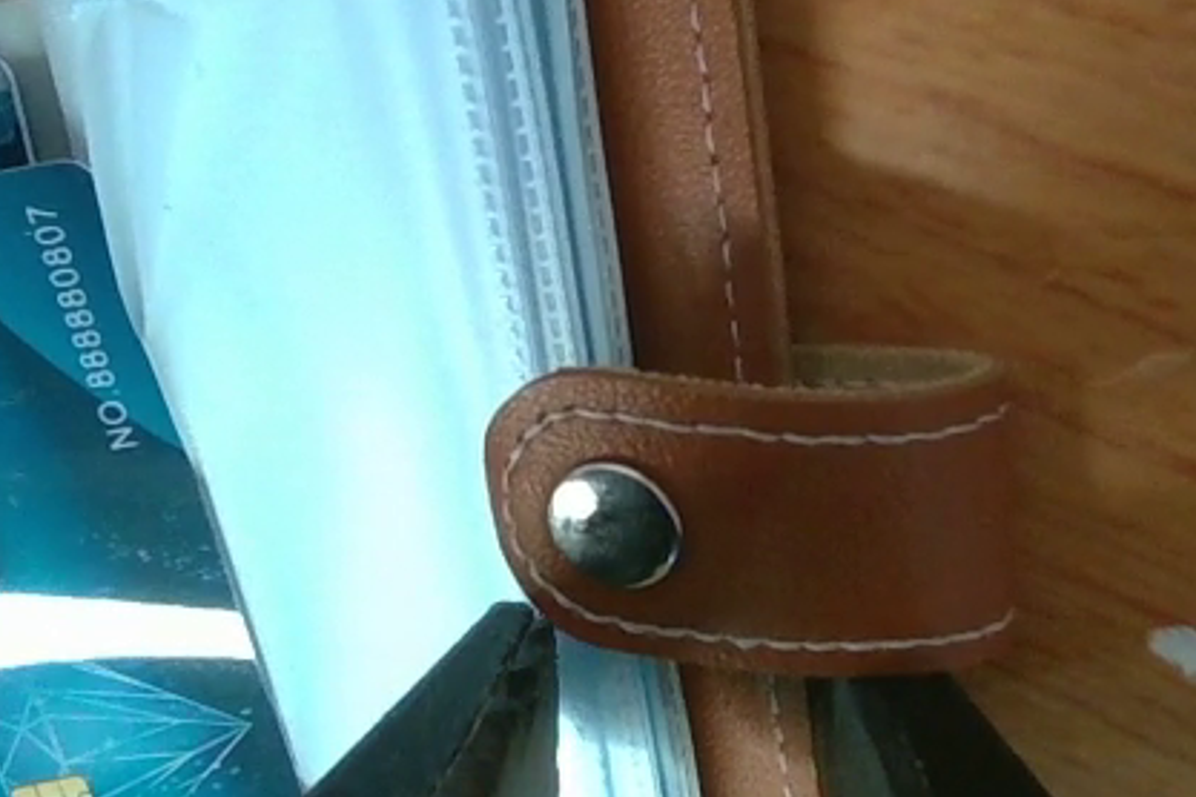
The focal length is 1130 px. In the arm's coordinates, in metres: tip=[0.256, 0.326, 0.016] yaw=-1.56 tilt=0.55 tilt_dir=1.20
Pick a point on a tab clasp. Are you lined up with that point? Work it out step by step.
Tab clasp: pixel (764, 511)
Where the gripper would land: (707, 651)
Gap right in the image ≈ 0.010 m
Gap up in the image ≈ 0.021 m
Image right, in the arm's axes = (cos(yaw), sin(yaw)) = (cos(-1.56), sin(-1.56)) = (0.011, -1.000)
Image up, in the arm's axes = (-sin(yaw), cos(yaw)) = (1.000, 0.011)
Move = gap right · image right + gap up · image up = 0.010 · (0.011, -1.000) + 0.021 · (1.000, 0.011) = (0.021, -0.010) m
New position = tip + move = (0.256, 0.326) + (0.021, -0.010) = (0.277, 0.316) m
Length of the move = √(0.021² + (-0.010)²) = 0.023 m
Lined up (within 0.02 m)? 0.023 ≥ 0.02, so no
